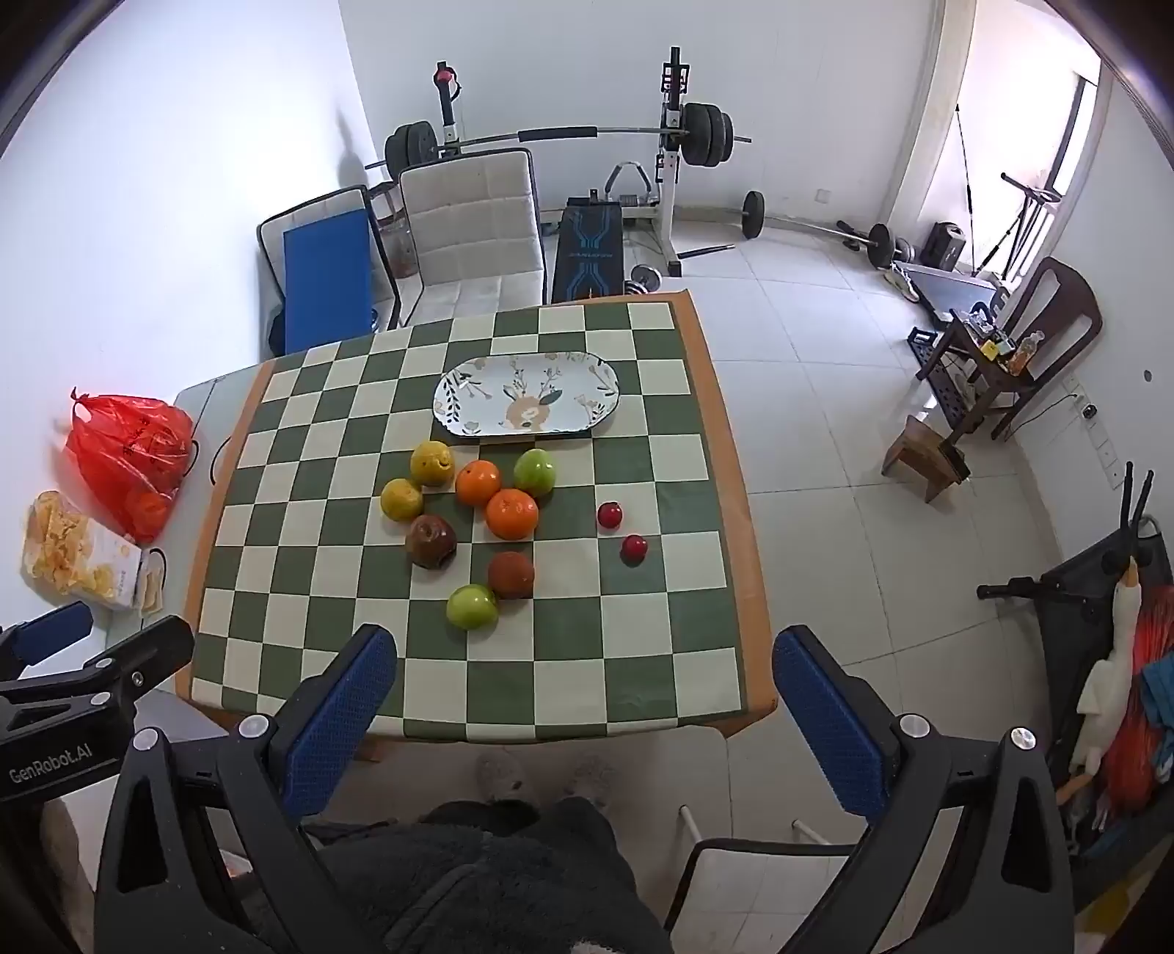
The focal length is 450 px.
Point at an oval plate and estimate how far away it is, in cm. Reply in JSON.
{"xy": [556, 392], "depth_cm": 65.0}
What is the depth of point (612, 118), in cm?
159.7
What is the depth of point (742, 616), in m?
0.49
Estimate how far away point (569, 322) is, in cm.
73.3
